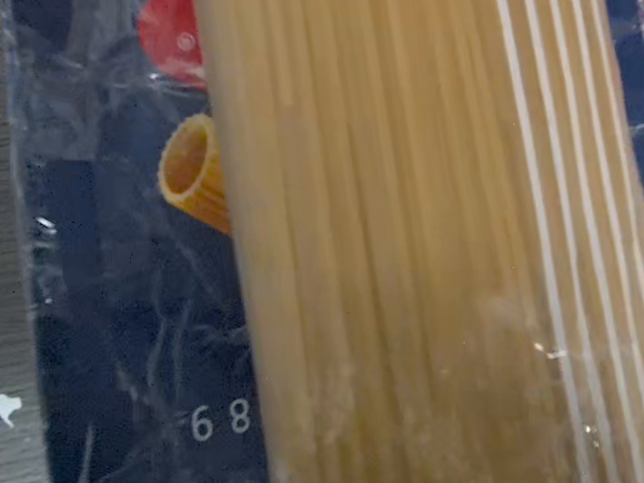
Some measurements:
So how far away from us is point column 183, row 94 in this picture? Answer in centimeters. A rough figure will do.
about 14 centimeters

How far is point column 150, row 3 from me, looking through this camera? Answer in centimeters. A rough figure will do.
about 14 centimeters

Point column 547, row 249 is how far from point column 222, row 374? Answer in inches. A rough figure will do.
about 3 inches

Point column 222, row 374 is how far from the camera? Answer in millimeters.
about 135 millimeters

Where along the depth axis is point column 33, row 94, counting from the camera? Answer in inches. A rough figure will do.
about 5 inches

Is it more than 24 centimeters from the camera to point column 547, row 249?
no

